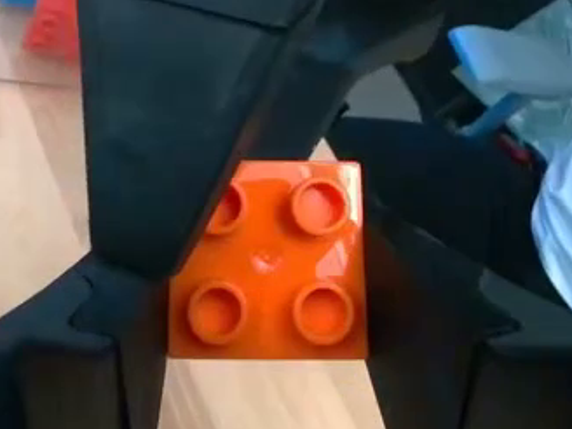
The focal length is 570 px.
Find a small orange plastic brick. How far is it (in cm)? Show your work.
Position in the image: (267, 295)
Edge pixels: (267, 163), (267, 358)
Apparent size = 358 - 163 = 195 px
Real size: about 3.1 cm
Distance from the camera = focal length * real size / apparent size = 570 * 3.1 / 195 = 9.1 cm
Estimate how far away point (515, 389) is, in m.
0.05
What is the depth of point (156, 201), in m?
0.07
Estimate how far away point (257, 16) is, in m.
0.07
